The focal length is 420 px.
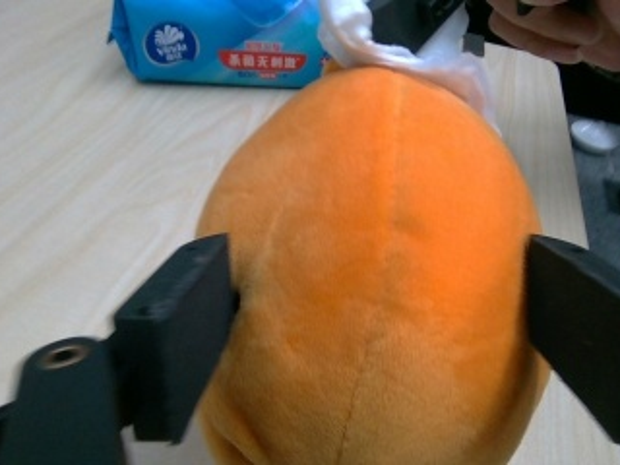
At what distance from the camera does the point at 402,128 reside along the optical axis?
0.296 feet

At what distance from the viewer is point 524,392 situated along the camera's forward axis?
0.086 meters

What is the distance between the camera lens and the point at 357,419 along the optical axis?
0.231ft

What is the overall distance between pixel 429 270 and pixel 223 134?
230 millimetres

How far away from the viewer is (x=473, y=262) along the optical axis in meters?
0.082

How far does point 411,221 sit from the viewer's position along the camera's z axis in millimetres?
80

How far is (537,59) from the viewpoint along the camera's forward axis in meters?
0.399

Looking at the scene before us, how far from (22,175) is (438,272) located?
25.3 cm

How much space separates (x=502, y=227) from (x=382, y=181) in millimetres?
30

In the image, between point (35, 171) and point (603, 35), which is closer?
point (603, 35)

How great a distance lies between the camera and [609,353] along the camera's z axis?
65mm

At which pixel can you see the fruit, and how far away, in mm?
[374, 270], 77 mm

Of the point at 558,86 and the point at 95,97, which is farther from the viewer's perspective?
the point at 558,86

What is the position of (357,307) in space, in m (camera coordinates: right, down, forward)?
(0.009, 0.013, 0.076)

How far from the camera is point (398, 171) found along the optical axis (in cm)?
8.4

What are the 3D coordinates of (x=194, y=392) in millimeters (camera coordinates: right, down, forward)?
(-19, 26, 71)

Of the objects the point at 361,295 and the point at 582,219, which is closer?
the point at 361,295

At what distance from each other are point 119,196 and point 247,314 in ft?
0.600
